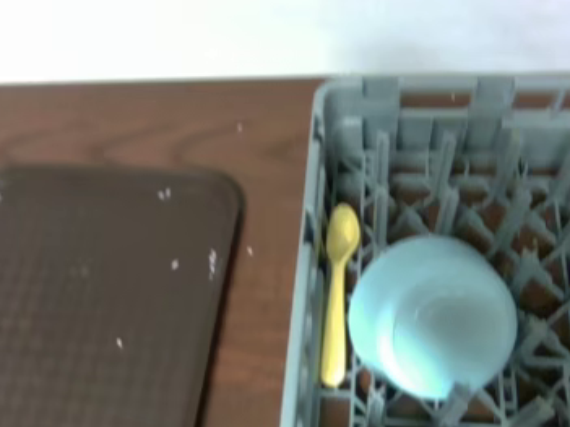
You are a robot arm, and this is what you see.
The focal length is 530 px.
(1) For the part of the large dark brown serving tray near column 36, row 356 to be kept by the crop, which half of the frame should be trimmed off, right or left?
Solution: right
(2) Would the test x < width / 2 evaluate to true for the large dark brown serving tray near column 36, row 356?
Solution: yes
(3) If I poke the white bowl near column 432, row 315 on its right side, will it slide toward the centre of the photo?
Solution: yes
